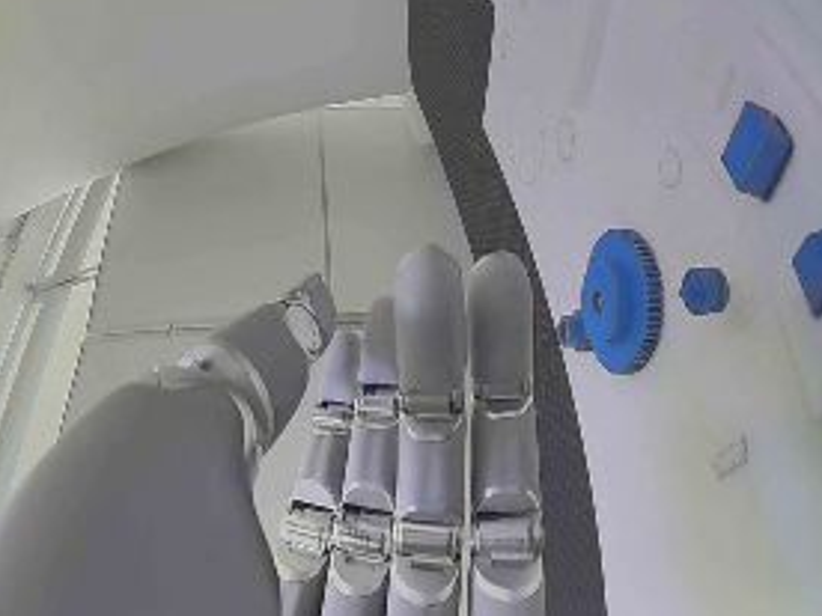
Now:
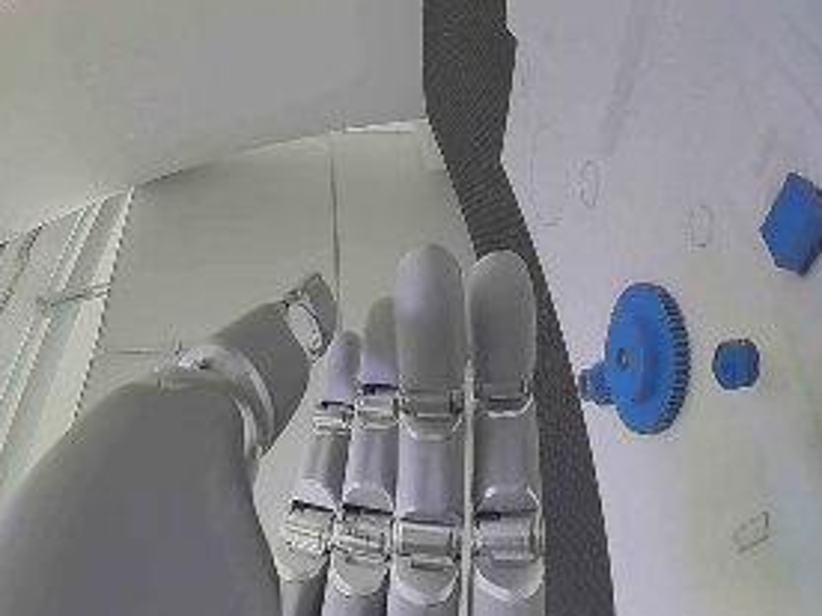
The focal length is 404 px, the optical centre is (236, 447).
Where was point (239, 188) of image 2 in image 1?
[227, 167]
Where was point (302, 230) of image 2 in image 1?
[290, 206]
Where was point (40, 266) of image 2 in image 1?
[28, 252]
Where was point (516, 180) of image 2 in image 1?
[498, 142]
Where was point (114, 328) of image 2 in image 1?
[105, 311]
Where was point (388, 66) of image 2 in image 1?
[374, 41]
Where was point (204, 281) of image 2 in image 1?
[193, 260]
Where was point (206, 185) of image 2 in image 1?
[194, 165]
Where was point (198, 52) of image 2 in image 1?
[183, 31]
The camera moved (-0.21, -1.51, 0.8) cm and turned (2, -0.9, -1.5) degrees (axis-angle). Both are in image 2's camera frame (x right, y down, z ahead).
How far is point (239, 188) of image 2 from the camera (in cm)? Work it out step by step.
Same point in image 1: (227, 167)
Lens distortion: too large to triangulate
Depth ≈ 146.8 cm
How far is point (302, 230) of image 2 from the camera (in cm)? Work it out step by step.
Same point in image 1: (290, 206)
Lens distortion: too large to triangulate
Depth ≈ 131.6 cm
